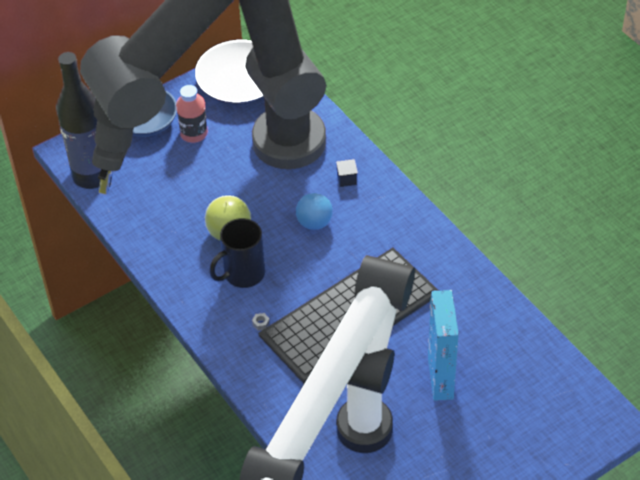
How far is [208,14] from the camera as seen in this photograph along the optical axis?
2486 mm

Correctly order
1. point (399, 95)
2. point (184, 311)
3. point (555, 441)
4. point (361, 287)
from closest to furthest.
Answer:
point (361, 287) < point (555, 441) < point (184, 311) < point (399, 95)

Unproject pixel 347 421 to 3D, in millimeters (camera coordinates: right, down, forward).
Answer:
(45, 294, 2443)

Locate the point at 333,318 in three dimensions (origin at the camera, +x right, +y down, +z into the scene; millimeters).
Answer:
(23, 135, 2597)

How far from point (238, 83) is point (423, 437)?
2.906 feet

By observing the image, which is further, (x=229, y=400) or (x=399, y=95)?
(x=399, y=95)

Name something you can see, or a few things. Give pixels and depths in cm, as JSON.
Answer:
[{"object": "mug", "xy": [240, 254], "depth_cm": 259.2}, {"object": "box", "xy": [442, 345], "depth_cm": 238.3}]

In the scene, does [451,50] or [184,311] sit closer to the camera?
[184,311]

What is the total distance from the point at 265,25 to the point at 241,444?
106.0 cm

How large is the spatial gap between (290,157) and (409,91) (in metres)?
1.167

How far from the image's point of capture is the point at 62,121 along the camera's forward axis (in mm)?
2697

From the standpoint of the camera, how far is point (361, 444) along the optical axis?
2.419 m

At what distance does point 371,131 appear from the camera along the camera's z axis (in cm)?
383.5

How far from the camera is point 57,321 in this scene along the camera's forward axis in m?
3.479

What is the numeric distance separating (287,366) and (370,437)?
0.215m

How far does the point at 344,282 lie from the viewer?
8.681 feet

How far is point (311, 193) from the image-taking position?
2.724 metres

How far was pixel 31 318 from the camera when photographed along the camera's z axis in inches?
137.26
